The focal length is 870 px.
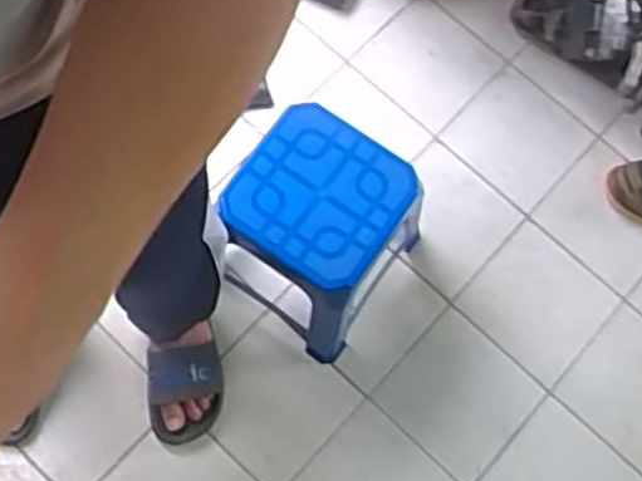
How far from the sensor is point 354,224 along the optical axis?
1089mm

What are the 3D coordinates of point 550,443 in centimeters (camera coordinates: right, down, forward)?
(31.8, 28.1, 120.8)

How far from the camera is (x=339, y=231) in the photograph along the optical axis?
1.084m

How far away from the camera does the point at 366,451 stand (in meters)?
1.212

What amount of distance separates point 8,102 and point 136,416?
854 mm

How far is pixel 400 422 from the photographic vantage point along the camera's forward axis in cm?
122.4

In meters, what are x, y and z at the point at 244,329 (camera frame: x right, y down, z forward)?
(-0.110, 0.128, 1.246)

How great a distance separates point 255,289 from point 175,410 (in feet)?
0.658

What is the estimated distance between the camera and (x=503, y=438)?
121.3 cm

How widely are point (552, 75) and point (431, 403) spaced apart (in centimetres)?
54.7

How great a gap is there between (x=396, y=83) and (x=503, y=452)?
604 mm

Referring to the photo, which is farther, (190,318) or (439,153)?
(439,153)

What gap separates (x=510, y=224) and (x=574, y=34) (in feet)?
1.023

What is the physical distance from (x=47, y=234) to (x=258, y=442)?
0.887 m

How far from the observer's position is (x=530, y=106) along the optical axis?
1.368 meters

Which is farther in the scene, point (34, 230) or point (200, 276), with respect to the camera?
point (200, 276)

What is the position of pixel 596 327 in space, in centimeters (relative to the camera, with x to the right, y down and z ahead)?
(39.6, 12.4, 125.4)

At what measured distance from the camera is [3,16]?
14.69 inches

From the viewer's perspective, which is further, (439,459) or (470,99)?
(470,99)

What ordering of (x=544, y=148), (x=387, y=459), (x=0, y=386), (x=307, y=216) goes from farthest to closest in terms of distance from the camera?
(x=544, y=148)
(x=387, y=459)
(x=307, y=216)
(x=0, y=386)

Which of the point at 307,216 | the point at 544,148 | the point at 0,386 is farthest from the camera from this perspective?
the point at 544,148

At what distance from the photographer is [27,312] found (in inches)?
14.67

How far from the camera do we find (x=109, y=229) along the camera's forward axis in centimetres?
36.2
